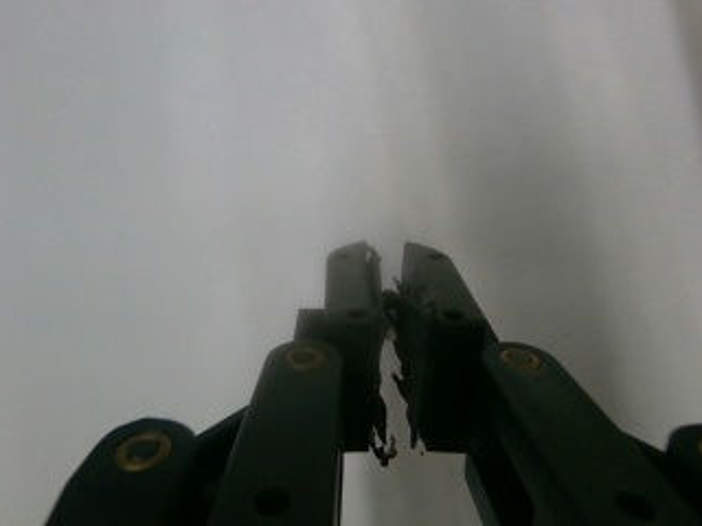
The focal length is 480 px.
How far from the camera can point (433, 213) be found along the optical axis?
0.148m

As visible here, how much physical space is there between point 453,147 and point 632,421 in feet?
0.329

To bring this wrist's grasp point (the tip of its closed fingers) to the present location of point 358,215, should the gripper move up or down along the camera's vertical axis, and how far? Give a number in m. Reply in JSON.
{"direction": "up", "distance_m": 0.023}

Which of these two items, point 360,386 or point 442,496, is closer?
point 360,386

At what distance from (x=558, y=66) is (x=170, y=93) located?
124 mm

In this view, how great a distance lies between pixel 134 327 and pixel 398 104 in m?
0.106

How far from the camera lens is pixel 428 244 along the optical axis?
0.147 metres

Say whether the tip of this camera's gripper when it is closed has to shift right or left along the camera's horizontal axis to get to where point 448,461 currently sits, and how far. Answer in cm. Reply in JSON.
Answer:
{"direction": "right", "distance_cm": 2.3}

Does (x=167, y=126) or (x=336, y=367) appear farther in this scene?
(x=167, y=126)

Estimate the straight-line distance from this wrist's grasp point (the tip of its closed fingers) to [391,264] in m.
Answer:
0.035

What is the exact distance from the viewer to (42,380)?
5.39 inches

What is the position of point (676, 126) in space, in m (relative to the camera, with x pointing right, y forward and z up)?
(0.104, 0.155, 0.044)

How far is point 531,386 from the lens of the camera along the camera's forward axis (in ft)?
0.223

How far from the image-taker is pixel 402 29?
15.3 cm

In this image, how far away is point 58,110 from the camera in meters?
0.144

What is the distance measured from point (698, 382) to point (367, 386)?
0.125 meters

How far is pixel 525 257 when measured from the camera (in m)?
0.149

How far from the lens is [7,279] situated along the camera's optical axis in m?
0.139

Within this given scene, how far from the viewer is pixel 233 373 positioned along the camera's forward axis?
14.0 cm

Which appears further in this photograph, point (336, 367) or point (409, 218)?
point (409, 218)

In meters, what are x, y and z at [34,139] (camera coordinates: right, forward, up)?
(-0.098, 0.143, 0.038)

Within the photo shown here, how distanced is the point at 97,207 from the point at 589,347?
0.512 feet

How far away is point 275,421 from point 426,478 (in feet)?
0.318

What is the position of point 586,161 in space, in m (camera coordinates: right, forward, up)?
(0.074, 0.152, 0.032)

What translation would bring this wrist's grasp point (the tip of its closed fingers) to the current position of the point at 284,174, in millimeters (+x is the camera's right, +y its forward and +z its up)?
(-26, 34, 36)
